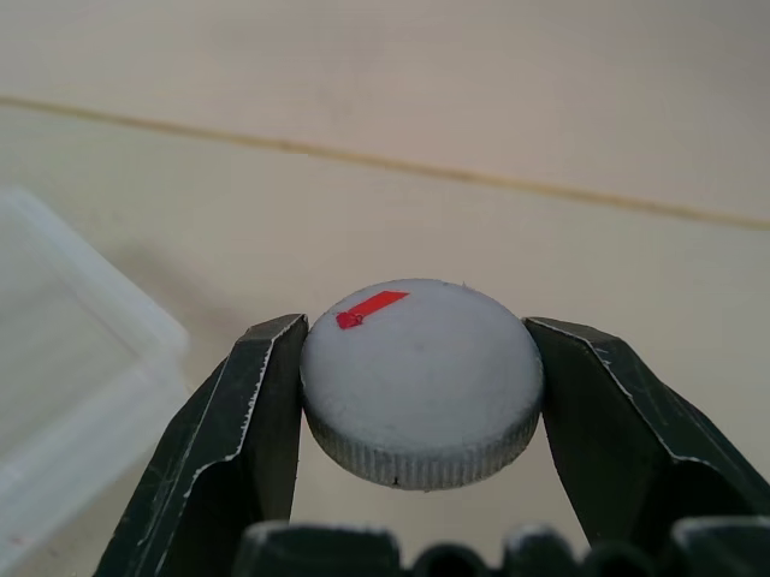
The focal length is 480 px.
Question: 62 millimetres: is the lid at (x=420, y=380) wider than that? (yes/no)
Answer: No

Question: Camera distance of the lid at (x=420, y=380)? In millimeters, please. Reply in plain English.
Answer: About 83 millimetres from the camera.

